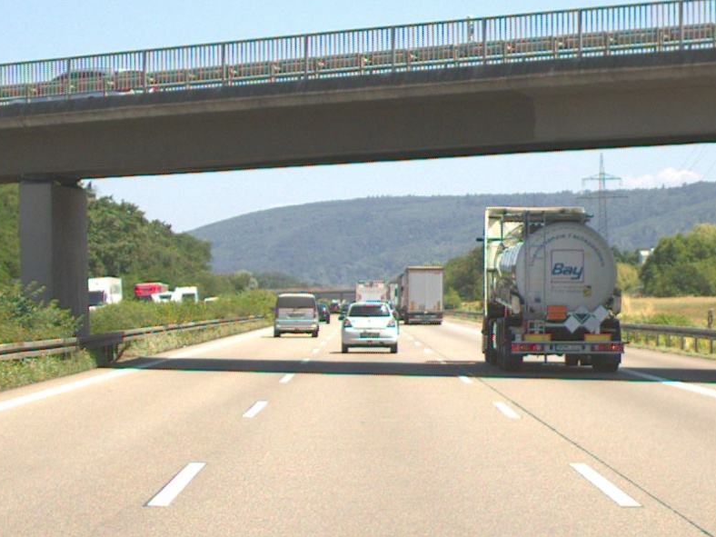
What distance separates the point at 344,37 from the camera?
6776 centimetres

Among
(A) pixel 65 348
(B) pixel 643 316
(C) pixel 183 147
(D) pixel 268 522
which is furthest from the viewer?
(C) pixel 183 147

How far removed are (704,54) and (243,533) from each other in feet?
138

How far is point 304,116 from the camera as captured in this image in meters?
70.7

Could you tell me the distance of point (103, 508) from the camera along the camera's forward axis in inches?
884

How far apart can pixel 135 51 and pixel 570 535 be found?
5257cm

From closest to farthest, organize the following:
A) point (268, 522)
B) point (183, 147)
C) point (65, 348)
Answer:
1. point (268, 522)
2. point (65, 348)
3. point (183, 147)

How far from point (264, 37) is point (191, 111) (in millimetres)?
2571

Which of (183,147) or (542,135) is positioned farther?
(183,147)

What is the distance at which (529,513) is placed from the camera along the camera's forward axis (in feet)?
72.9

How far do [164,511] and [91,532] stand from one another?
2.18 metres

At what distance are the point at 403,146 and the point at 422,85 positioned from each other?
3198 mm

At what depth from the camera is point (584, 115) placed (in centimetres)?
6532

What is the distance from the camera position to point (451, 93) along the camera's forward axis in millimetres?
65504

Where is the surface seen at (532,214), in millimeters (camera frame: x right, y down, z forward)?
(4197, -1290, 74825)

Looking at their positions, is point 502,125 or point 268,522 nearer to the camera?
point 268,522

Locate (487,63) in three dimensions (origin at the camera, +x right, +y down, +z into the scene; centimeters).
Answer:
(274, -432, 6613)

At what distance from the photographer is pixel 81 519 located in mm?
21326

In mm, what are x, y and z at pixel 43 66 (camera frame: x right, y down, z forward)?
(-7469, -4755, 74169)

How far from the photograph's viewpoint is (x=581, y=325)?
223 ft

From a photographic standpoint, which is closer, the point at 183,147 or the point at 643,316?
the point at 643,316

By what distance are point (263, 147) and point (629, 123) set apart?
10470 mm

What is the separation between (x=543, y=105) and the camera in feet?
217
